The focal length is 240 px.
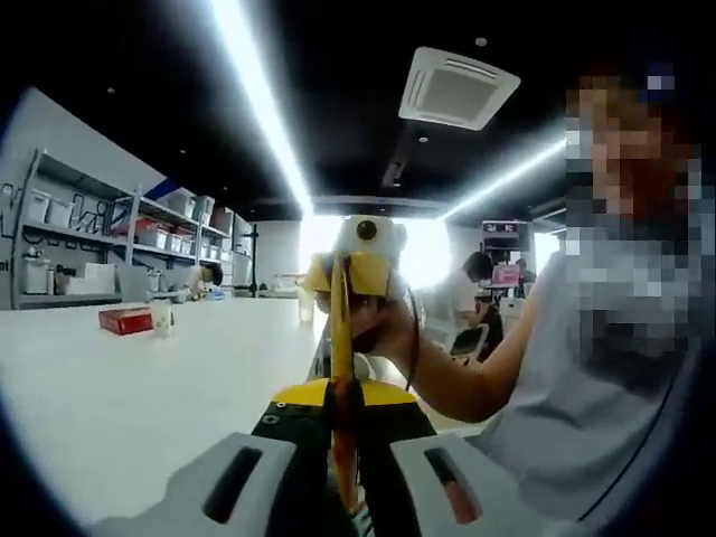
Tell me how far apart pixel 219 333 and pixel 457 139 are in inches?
125.50

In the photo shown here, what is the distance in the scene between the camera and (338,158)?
324.5cm

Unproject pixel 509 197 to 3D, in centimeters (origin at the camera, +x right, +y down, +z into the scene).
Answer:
(325.4, -155.2, 398.0)

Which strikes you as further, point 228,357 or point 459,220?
point 459,220

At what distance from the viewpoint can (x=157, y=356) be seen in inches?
13.77

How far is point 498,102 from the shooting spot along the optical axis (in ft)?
4.774

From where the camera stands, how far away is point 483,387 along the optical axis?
31.6 centimetres

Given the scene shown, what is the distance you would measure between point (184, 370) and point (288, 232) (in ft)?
17.191

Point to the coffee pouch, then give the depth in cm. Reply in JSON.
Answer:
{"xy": [341, 335], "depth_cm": 12.2}

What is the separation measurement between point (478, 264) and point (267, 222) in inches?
192.54

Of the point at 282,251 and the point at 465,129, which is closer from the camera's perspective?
the point at 465,129

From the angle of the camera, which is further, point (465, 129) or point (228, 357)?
point (465, 129)

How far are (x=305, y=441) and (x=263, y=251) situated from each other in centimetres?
558.5

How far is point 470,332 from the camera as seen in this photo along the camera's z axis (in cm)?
159.7

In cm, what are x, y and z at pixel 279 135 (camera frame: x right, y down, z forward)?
(-85.4, -157.0, 232.2)

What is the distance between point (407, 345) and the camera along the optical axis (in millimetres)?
271

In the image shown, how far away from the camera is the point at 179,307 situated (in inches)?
41.79

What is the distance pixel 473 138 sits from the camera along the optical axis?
2.398 metres
